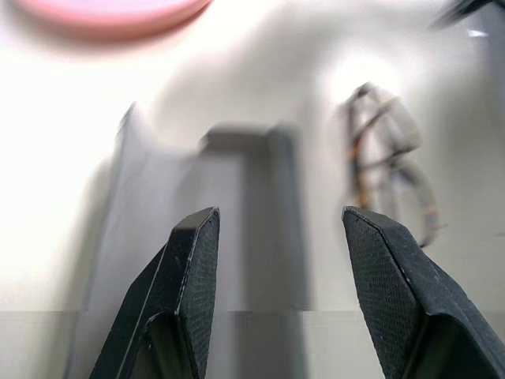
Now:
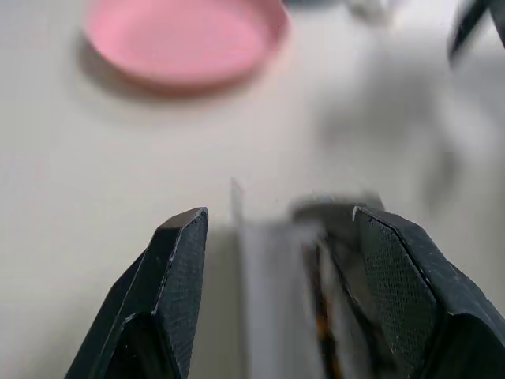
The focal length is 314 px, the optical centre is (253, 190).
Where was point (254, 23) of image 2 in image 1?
out of view
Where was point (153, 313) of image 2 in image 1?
on the gripper
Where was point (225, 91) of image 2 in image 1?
[146, 45]
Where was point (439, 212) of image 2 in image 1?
[363, 148]
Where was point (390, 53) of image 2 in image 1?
out of view
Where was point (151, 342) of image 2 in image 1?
on the gripper
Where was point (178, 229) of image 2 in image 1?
on the gripper
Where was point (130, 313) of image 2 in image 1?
on the gripper
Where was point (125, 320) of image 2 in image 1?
on the gripper
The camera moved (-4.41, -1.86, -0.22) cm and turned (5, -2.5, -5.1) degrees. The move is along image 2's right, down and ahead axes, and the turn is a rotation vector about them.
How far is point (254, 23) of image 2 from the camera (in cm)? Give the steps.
Match in image 1: out of view, so can't triangulate
Estimated depth ≈ 33.5 cm
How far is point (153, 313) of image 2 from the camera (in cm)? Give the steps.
Match in image 1: it moves with the camera, so can't triangulate
Estimated depth ≈ 5.8 cm
